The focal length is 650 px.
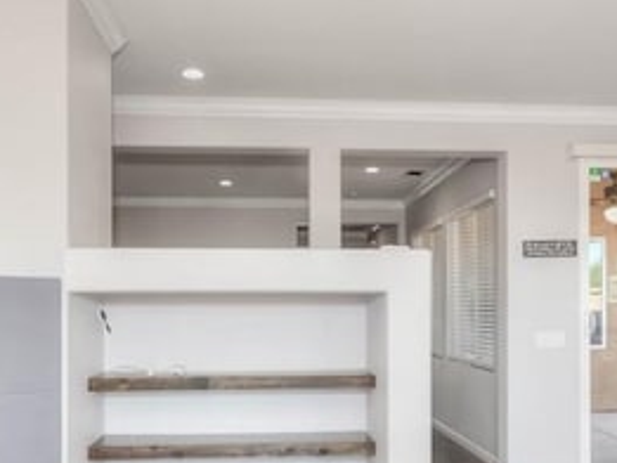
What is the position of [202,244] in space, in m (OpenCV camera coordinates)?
(-1.31, 0.20, 8.11)

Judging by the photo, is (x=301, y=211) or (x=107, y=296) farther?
(x=301, y=211)

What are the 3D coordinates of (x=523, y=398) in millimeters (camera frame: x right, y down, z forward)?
(1628, 1271, 4782)

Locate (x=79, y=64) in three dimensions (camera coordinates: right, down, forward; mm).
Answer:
(-1041, -737, 3111)

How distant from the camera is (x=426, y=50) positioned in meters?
3.96

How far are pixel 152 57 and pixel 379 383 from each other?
2.40 metres

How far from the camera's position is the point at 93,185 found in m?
3.28

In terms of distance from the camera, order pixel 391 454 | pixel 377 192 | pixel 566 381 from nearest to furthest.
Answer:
pixel 391 454 → pixel 566 381 → pixel 377 192

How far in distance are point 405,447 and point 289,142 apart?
2.72 m

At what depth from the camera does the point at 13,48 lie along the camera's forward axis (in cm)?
276

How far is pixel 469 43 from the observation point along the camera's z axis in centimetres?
385

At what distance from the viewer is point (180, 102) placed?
4.85 m

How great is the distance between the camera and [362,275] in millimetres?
2974

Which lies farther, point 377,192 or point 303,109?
point 377,192

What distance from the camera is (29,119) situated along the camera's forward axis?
275 cm

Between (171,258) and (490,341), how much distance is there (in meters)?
3.50

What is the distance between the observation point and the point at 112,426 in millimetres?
3366

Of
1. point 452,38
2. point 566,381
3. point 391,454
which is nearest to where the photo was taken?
point 391,454

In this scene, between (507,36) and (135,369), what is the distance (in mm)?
2718

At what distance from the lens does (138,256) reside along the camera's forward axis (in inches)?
115

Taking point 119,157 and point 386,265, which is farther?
point 119,157

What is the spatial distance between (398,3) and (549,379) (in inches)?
118

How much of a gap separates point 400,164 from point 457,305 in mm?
1542
